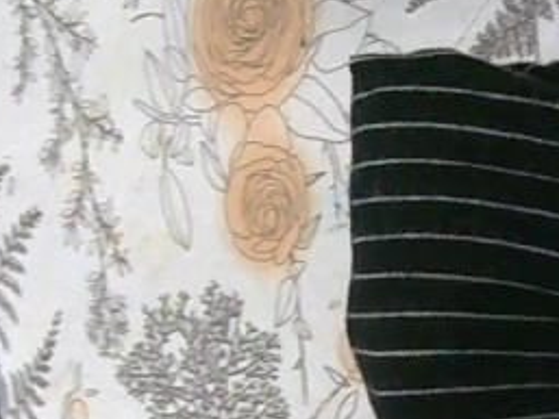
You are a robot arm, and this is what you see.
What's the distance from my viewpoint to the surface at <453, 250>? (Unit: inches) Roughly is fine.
The depth is 5 in.
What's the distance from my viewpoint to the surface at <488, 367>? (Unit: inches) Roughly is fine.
The depth is 5 in.
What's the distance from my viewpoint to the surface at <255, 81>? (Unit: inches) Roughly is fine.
The depth is 9 in.
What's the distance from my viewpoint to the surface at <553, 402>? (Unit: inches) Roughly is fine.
The depth is 5 in.
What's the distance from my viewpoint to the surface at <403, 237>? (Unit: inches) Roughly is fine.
The depth is 5 in.
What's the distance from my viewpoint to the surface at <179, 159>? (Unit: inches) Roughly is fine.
The depth is 10 in.
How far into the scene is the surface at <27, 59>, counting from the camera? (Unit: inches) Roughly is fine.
Depth: 11 in.
